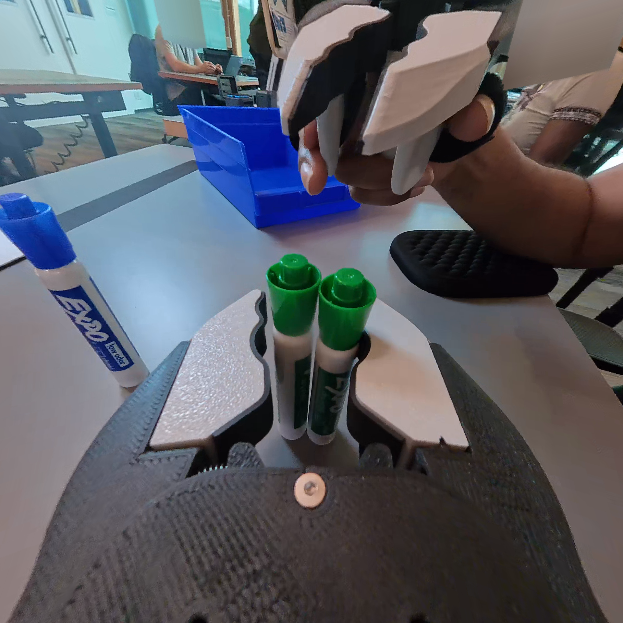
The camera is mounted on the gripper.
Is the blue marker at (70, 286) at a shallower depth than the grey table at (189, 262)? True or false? true
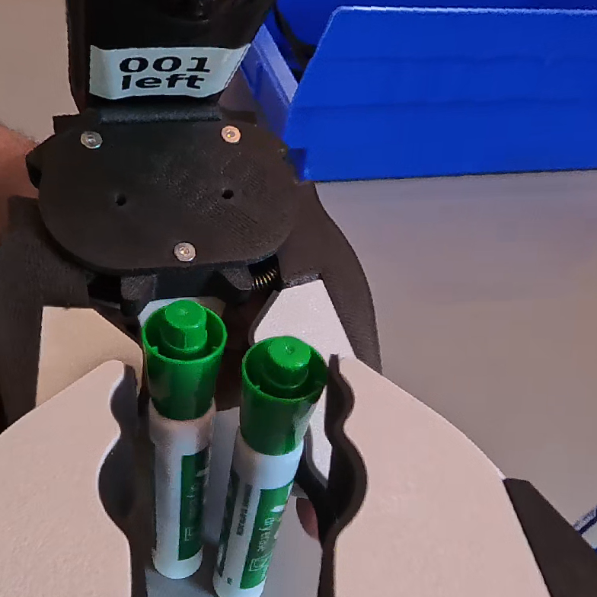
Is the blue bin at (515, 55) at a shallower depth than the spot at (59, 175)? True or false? false
